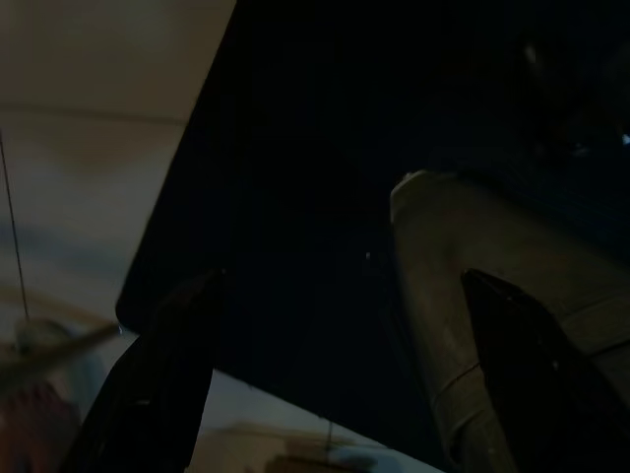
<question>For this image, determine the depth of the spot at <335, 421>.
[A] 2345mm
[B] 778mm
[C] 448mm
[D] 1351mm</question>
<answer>[B]</answer>
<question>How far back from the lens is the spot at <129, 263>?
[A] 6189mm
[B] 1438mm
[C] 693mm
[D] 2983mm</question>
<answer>[C]</answer>
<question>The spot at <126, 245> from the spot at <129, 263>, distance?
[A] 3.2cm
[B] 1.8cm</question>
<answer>[A]</answer>
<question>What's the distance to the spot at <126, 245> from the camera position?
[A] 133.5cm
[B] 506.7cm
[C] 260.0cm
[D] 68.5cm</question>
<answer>[D]</answer>
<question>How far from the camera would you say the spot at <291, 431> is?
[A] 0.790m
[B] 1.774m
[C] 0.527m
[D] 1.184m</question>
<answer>[A]</answer>
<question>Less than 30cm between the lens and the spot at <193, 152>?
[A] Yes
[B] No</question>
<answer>[B]</answer>
